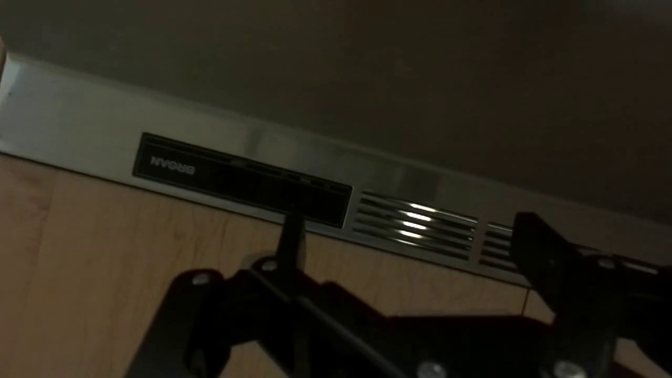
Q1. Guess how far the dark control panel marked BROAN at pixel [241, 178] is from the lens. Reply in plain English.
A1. The dark control panel marked BROAN at pixel [241, 178] is at a depth of 10.2 in.

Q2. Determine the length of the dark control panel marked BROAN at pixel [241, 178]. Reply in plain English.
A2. At its longest, the dark control panel marked BROAN at pixel [241, 178] measures roughly 5.7 in.

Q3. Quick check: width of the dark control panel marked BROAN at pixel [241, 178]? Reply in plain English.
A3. The dark control panel marked BROAN at pixel [241, 178] is roughly 1.2 in across.

